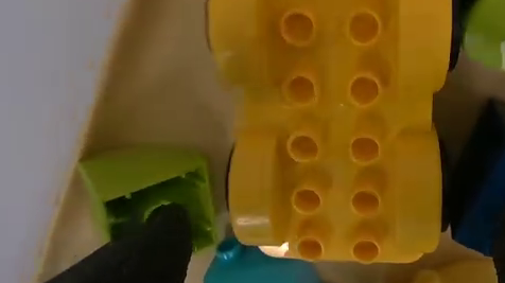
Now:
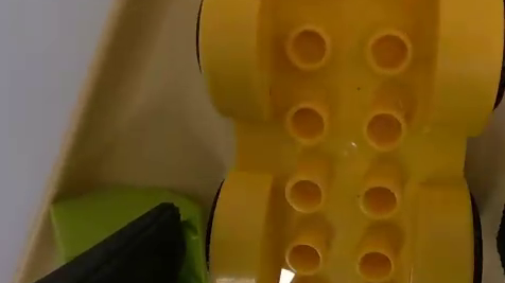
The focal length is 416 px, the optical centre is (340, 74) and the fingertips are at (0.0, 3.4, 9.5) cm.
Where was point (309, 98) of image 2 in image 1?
[301, 68]
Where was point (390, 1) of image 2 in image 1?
out of view
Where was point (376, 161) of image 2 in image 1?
[359, 117]
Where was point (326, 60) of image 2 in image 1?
[313, 37]
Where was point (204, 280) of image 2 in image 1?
[213, 222]
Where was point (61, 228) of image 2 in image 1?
[92, 179]
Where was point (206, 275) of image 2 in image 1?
[215, 217]
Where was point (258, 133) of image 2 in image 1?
[262, 100]
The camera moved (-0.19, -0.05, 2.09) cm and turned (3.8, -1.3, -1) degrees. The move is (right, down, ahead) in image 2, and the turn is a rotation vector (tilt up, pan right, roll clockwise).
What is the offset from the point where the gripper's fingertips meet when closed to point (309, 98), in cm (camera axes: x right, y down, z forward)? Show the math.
Match in image 1: (301, 68)
Lens distortion: small
With the camera's turn undone = (301, 68) rotated by (-3.8, 1.3, 1) degrees = (310, 95)
Shift in y = 95 - 98 = -3 px, too small to triangulate
Depth ≈ 8.3 cm
Right of the camera = (x - centre x) * depth / focal length = (309 - 340) * 8.3 / 416 = -0.6 cm
Down from the camera = (y - centre y) * depth / focal length = (98 - 74) * 8.3 / 416 = 0.5 cm
From the fingertips = (right, down, depth) - fingertips = (-0.6, 0.5, 8.3) - (0.0, 3.4, 9.5) = (-0.6, -2.9, -1.2) cm
Between the fingers? no
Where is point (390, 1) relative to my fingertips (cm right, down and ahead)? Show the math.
Match in image 1: out of view, so can't triangulate
Depth ≈ 7.6 cm
Right of the camera = (x - centre x) * depth / focal length = (390 - 340) * 7.6 / 416 = 0.9 cm
Down from the camera = (y - centre y) * depth / focal length = (1 - 74) * 7.6 / 416 = -1.3 cm
From the fingertips = (right, down, depth) - fingertips = (0.9, -1.3, 7.6) - (0.0, 3.4, 9.5) = (0.9, -4.7, -1.9) cm
Between the fingers? no
